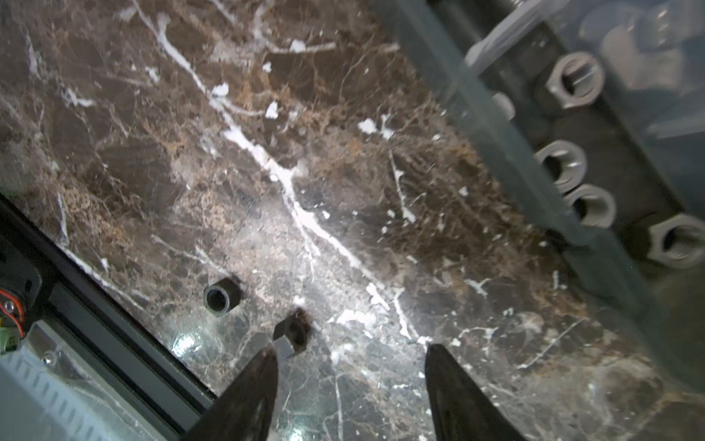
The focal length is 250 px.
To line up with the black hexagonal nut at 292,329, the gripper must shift left.
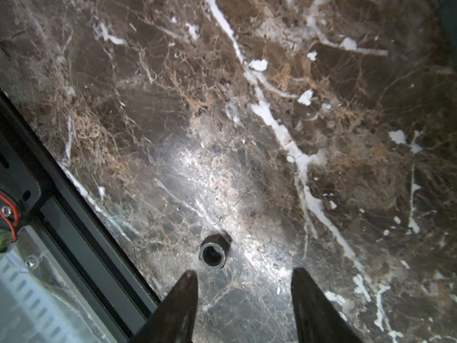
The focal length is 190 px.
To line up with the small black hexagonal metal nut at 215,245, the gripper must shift left.
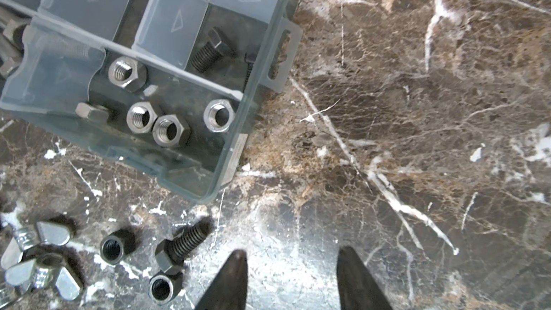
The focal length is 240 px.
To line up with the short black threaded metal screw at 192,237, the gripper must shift left.
